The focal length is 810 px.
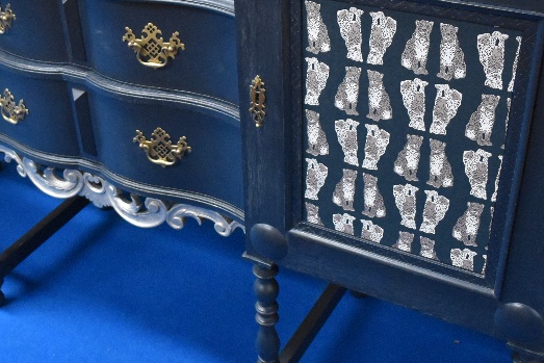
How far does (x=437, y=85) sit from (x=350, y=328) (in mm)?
1027

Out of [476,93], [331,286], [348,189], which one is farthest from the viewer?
[331,286]

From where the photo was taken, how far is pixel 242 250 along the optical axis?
2328mm

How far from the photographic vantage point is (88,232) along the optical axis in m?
2.41

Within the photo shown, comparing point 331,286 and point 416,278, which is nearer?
point 416,278

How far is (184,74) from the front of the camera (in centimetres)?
146

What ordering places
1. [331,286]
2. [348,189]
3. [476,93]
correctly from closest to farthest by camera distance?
[476,93] < [348,189] < [331,286]

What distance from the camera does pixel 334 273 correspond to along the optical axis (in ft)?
4.83

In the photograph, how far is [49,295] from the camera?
2.18m

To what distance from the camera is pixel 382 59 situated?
1193mm

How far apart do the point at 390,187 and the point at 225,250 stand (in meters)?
1.08

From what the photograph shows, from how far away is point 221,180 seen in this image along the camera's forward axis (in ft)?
5.18

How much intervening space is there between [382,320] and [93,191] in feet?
2.62

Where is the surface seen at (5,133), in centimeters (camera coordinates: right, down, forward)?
(-61, -11, 181)

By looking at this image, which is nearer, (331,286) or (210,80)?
(210,80)

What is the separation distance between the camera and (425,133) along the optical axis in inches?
48.5

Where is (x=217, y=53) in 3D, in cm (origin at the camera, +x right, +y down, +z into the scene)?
(-10, -23, 141)

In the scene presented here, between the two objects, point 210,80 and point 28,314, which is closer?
point 210,80

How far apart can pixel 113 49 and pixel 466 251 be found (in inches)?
28.4

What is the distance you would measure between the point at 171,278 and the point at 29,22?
2.98 feet

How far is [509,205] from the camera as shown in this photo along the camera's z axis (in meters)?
1.23

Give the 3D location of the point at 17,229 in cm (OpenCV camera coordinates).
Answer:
(-79, 15, 243)

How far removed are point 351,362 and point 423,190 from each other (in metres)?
0.81
